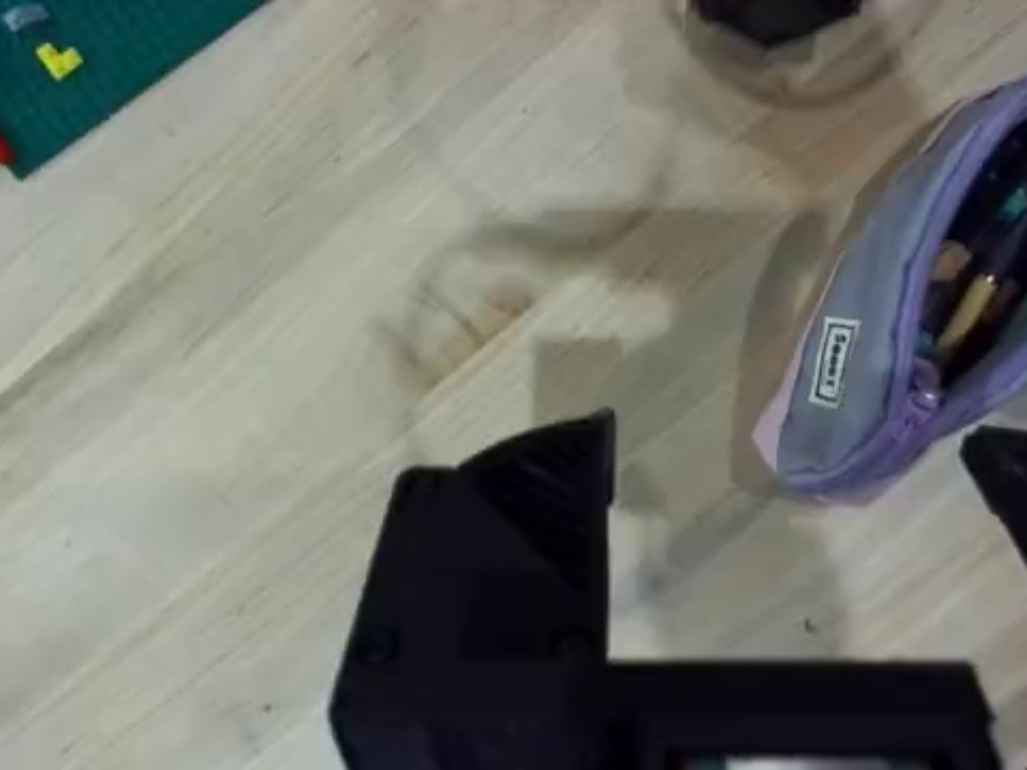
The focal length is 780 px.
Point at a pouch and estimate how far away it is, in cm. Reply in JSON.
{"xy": [863, 407], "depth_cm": 32.6}
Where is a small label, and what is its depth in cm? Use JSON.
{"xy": [839, 328], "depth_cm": 34.3}
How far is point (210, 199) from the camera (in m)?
0.40
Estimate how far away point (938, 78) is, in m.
0.39
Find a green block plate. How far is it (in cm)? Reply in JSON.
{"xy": [135, 35], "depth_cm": 38.8}
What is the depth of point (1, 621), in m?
0.41
